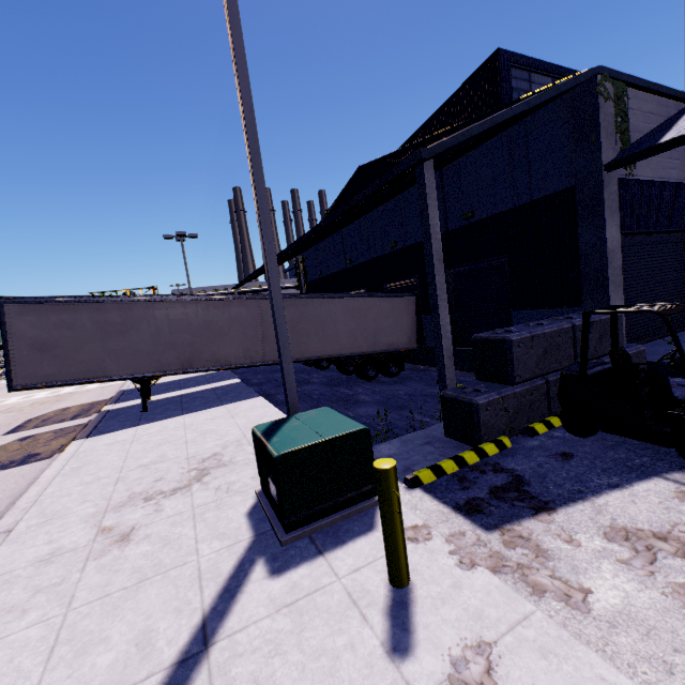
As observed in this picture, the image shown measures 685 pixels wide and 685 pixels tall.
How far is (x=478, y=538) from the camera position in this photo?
3932 mm

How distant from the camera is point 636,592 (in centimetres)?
303

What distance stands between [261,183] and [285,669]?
5.84 m

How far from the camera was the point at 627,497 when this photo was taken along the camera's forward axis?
4301mm

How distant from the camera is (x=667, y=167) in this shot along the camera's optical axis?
1084cm

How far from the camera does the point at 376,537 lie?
3967mm

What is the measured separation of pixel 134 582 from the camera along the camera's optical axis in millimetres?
3773

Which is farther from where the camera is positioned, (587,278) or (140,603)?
(587,278)

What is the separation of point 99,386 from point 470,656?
2567 cm

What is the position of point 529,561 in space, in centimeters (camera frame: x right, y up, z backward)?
(192, -225, -352)

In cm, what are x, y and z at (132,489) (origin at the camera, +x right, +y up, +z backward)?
(-373, -261, -607)

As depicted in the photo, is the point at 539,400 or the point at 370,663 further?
the point at 539,400

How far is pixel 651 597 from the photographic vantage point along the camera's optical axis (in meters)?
2.96

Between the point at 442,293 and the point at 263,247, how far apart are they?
144 inches

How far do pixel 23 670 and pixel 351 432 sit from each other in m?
3.61

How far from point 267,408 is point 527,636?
849 centimetres

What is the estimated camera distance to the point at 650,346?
34.5 feet

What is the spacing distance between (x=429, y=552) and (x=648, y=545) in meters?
2.22

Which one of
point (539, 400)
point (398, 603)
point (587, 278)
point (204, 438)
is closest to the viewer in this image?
point (398, 603)

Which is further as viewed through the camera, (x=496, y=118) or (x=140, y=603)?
(x=496, y=118)

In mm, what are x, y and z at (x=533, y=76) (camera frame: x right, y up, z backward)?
(7042, 9804, -12625)

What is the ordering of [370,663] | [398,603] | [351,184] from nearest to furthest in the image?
[370,663] < [398,603] < [351,184]

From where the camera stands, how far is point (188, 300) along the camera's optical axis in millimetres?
12344
